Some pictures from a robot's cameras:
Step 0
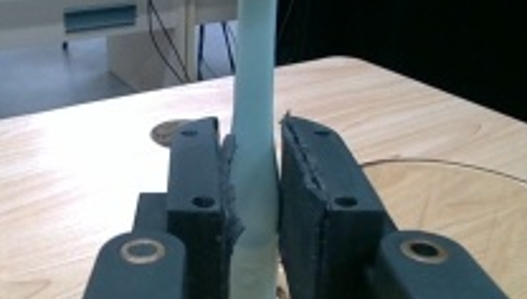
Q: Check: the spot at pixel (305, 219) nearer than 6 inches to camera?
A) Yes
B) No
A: A
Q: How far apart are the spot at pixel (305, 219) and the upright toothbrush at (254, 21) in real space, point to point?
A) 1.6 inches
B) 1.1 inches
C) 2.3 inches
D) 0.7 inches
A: A
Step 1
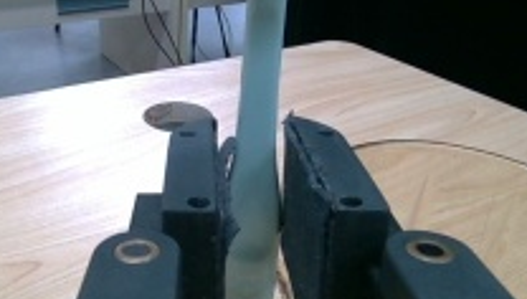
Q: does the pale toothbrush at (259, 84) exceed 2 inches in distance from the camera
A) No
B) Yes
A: B
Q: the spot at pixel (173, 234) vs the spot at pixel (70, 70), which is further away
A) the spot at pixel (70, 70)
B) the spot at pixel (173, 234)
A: A
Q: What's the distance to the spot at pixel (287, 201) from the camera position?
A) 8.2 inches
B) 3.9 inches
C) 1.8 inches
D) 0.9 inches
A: B
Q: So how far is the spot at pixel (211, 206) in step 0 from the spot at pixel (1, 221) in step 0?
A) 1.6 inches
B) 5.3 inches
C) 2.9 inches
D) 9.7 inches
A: D
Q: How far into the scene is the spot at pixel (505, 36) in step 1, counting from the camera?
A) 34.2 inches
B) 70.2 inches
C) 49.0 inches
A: C
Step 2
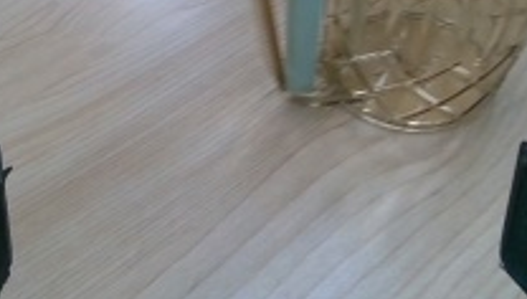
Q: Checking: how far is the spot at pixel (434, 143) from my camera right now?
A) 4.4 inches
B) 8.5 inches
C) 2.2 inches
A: B
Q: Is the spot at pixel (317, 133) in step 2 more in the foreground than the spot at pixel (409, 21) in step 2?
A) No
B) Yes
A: A
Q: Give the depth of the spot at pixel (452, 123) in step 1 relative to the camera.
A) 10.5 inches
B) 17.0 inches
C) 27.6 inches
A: B
